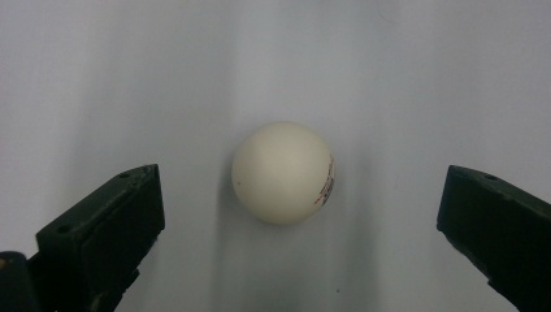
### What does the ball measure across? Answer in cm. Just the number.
3.8

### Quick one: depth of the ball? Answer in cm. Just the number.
9.8

